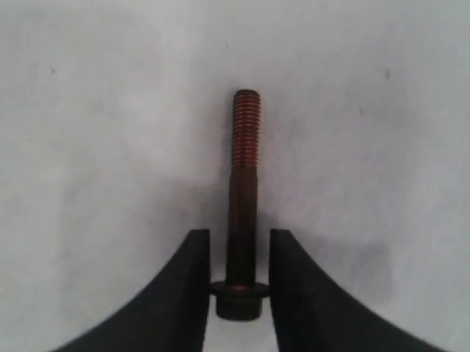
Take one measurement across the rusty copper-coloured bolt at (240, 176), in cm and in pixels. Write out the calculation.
Physical size ≈ 7.0 cm
Opposite edges: (240, 90), (240, 320)
Size in the image = 320 - 90 = 230 px
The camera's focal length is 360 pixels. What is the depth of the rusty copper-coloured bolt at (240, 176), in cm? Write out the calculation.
Distance = focal length × physical size / size in the image = 360 × 7.0 / 230 = 11.0 cm
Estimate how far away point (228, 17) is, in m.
0.12
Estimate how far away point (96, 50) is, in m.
0.12
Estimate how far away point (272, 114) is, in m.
0.12
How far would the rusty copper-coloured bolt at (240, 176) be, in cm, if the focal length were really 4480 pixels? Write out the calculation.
Distance = focal length × physical size / size in the image = 4480 × 7.0 / 230 = 136.3 cm
